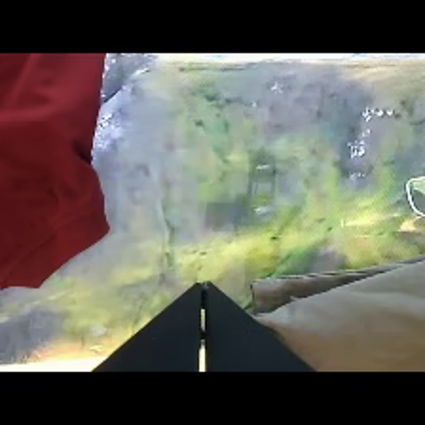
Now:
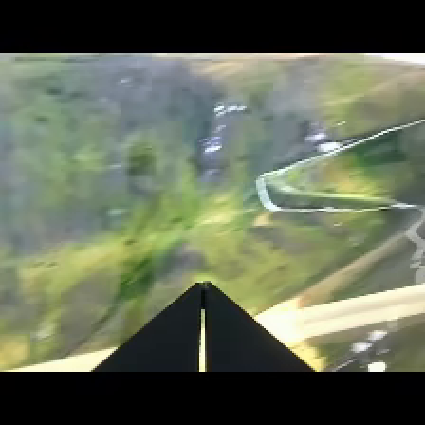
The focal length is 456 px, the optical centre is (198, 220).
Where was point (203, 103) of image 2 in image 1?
[350, 108]
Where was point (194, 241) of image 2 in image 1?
[335, 241]
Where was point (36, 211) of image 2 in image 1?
[192, 205]
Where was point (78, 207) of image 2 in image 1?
[228, 204]
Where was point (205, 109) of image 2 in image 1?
[352, 114]
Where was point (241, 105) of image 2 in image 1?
[390, 110]
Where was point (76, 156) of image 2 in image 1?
[229, 157]
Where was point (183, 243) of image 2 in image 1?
[325, 243]
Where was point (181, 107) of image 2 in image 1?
[329, 112]
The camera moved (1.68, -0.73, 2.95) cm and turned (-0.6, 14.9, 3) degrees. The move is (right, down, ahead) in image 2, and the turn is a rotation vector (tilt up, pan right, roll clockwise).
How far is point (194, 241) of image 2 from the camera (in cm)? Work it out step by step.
In image 1: (335, 241)
Lens distortion: small
Without the rotation = (335, 241) rotated by (0.6, -14.9, -3) degrees = (213, 232)
Shift in x = 213 - 194 = 19 px
Pixels from centre = 213 - 198 = 15 px
Depth = (focal length * move right - pixels from centre * move ahead) / shift = (456 * 1.68 - 15 * 2.95) / 19 = (766.08 - 44.25) / 19 = 721.83 / 19 = 38.0 cm
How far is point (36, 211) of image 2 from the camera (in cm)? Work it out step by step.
In image 1: (192, 205)
Lens distortion: small
Without the rotation = (192, 205) rotated by (0.6, -14.9, -3) degrees = (69, 203)
Shift in x = 69 - 36 = 33 px
Pixels from centre = 69 - 198 = -129 px
Depth = (focal length * move right - pixels from centre * move ahead) / shift = (456 * 1.68 - (-129) * 2.95) / 33 = (766.08 - (-380.55)) / 33 = 1146.63 / 33 = 34.7 cm
